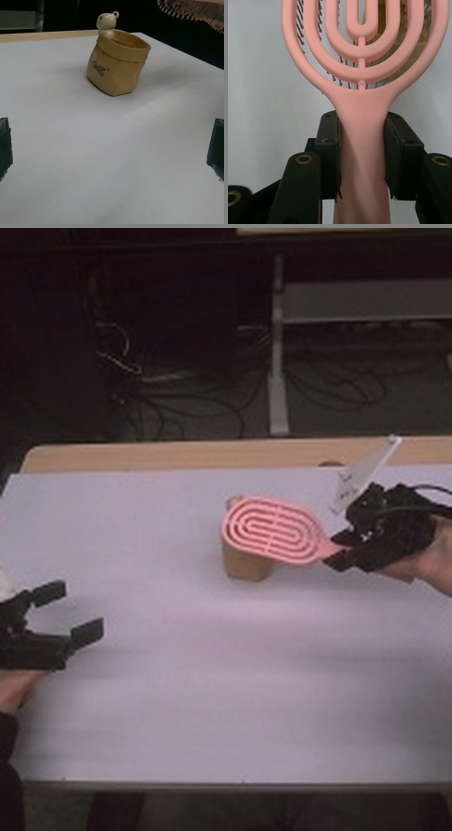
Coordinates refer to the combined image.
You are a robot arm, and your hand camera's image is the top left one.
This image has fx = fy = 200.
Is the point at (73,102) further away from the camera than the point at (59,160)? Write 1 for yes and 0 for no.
1
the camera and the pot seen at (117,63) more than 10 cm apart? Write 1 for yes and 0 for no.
1
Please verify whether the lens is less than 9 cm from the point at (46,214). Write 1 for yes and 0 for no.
0
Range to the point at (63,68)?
about 33.9 cm
